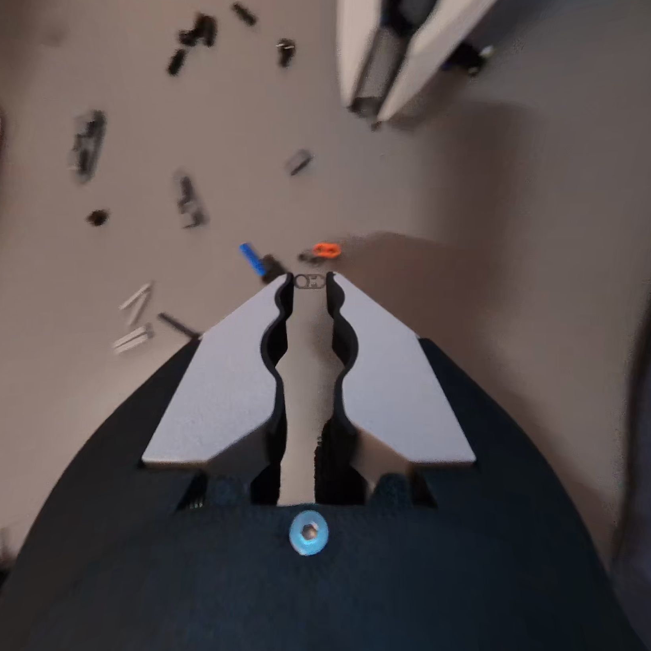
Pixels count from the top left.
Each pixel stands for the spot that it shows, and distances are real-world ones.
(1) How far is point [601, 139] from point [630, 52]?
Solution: 54 millimetres
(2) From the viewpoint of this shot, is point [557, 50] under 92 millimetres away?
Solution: No
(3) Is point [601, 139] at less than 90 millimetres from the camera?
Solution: No
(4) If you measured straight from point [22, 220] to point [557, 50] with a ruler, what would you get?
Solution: 358 millimetres
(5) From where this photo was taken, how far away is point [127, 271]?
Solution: 203 millimetres
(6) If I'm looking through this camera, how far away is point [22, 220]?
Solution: 200 millimetres
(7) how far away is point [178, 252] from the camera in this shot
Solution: 203 millimetres
